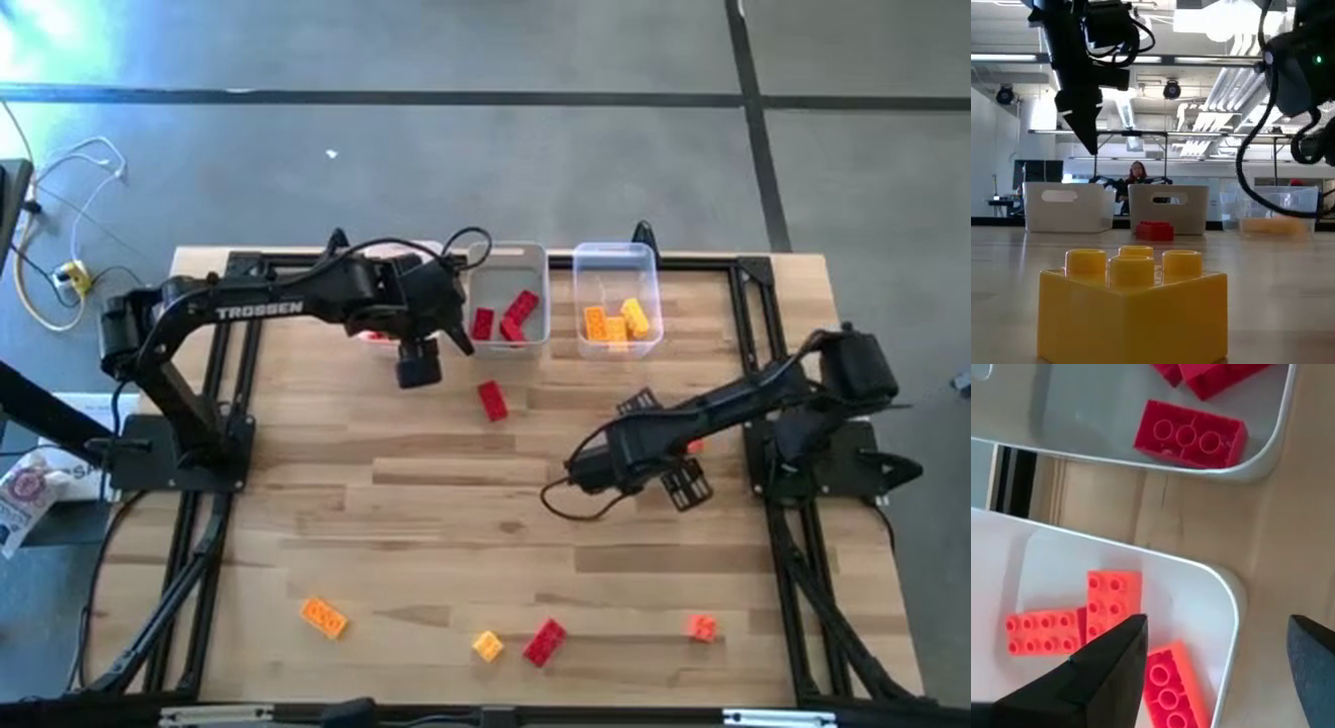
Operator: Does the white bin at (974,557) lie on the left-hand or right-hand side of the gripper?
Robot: left
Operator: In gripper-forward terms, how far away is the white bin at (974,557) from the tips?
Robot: 5.4 inches
